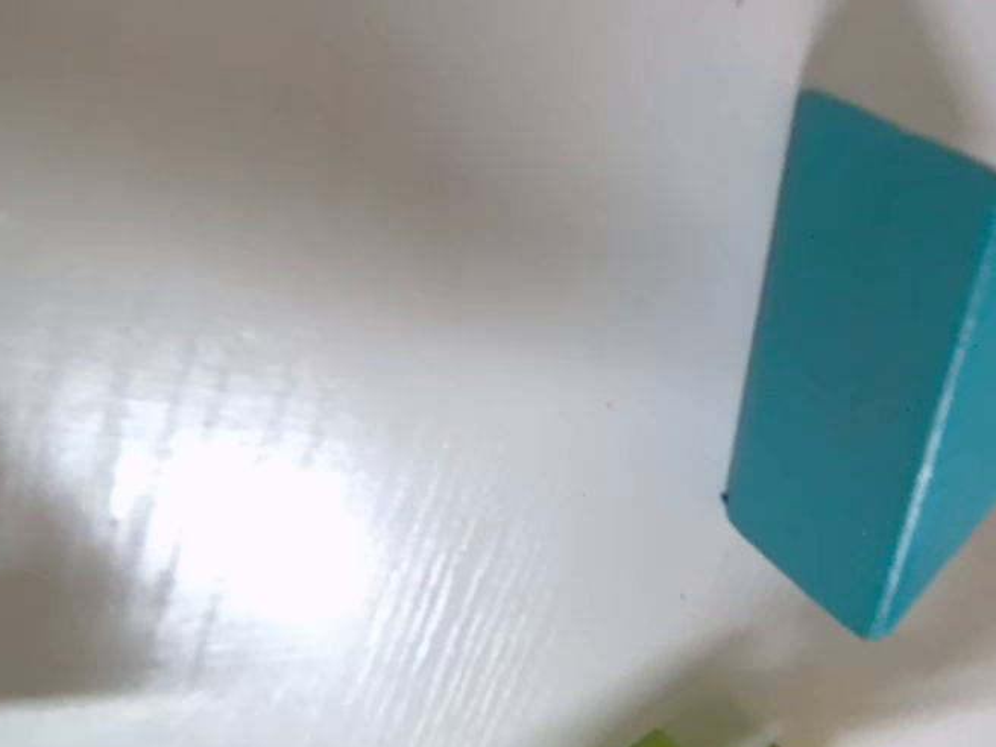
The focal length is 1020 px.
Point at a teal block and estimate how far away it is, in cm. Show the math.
Location: (917, 369)
Endpoints: (867, 635), (956, 151)
Size in the image = √((956 − 867)² + (635 − 151)²) = 492 px
Real size ≈ 5.8 cm
Depth = focal length × real size ÷ size in the image = 1020 × 5.8 ÷ 492 = 12.0 cm
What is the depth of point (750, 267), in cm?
12.5
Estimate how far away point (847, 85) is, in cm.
11.8
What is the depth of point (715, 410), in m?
0.135
